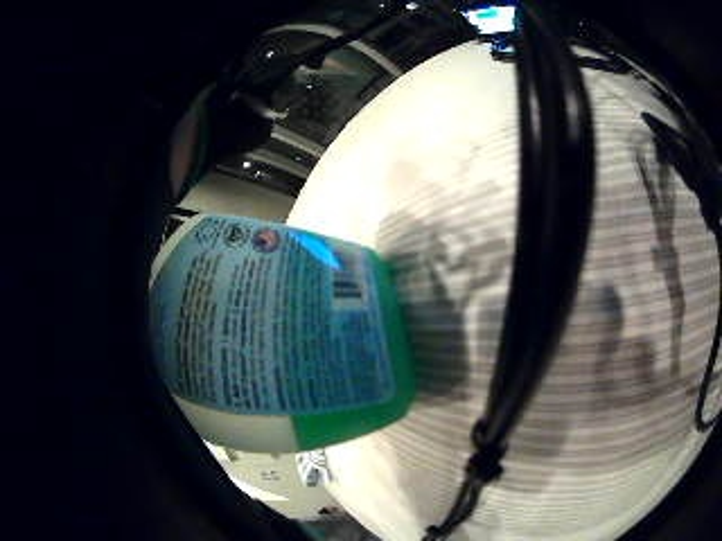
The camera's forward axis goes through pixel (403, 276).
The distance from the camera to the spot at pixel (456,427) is 6 cm.
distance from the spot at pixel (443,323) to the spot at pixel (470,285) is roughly 2 cm
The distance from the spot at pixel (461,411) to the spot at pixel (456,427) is 1 cm.
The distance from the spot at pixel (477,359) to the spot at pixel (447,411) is 3 cm.
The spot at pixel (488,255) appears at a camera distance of 7 cm.
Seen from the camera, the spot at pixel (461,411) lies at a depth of 6 cm.
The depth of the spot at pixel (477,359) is 6 cm.
